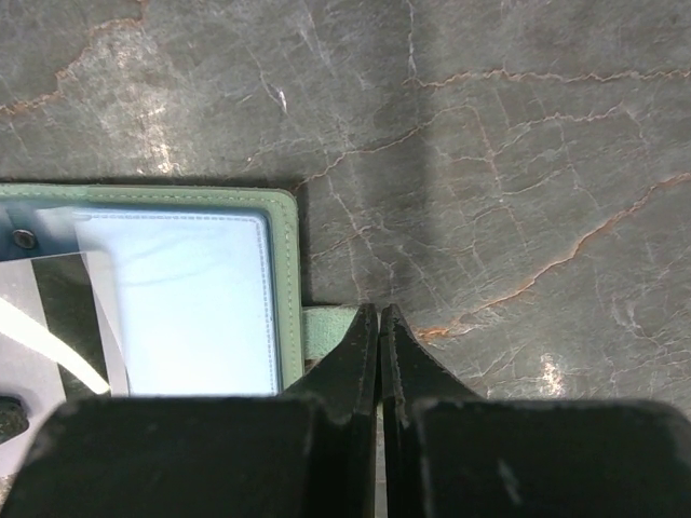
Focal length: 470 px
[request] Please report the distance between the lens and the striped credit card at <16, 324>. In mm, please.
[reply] about 143 millimeters
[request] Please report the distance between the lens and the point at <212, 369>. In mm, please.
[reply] about 161 millimeters
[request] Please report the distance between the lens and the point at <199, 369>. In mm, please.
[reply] about 160 millimeters
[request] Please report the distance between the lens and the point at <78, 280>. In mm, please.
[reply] about 142 millimeters
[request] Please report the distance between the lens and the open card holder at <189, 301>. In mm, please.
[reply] about 148 millimeters
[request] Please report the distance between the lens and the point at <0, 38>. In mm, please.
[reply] about 121 millimeters
